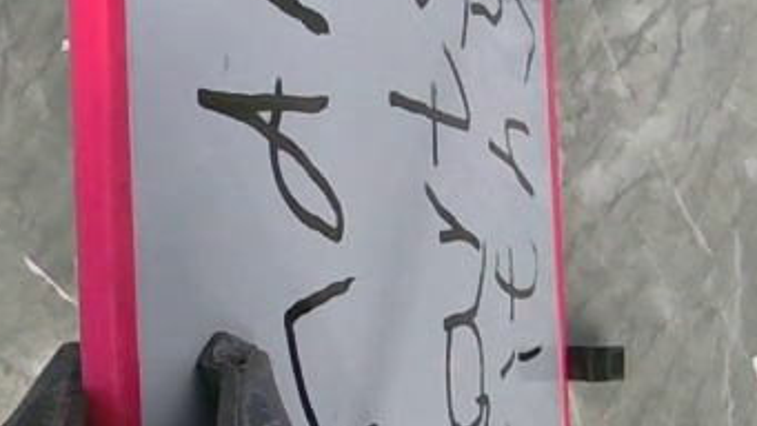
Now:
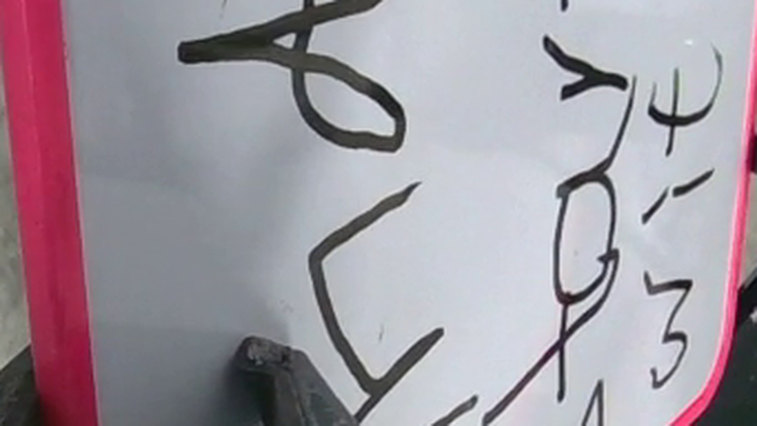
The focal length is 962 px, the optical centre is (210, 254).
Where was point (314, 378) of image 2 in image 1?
moved
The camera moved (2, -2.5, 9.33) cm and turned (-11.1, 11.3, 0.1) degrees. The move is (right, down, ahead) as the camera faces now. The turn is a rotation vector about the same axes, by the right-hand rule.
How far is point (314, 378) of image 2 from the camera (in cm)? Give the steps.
In image 1: it moved, so can't triangulate
Estimated depth ≈ 12.8 cm
